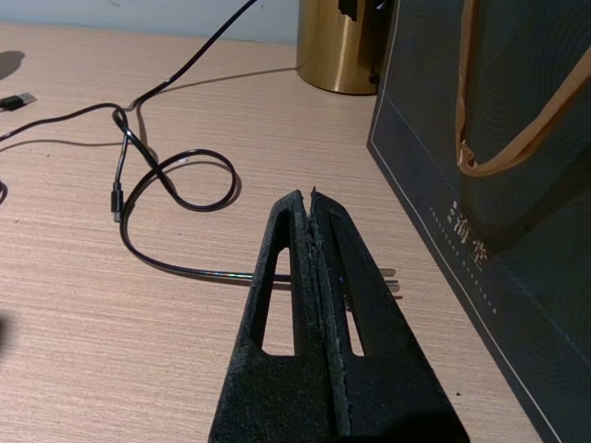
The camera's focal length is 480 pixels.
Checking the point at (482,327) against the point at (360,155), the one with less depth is the point at (482,327).
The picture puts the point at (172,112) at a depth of 44.9 cm.
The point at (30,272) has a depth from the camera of 30.1 cm.
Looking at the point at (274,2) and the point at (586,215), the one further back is the point at (274,2).
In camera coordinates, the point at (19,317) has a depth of 27.5 cm.
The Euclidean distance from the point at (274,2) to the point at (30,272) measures 43.5 cm.
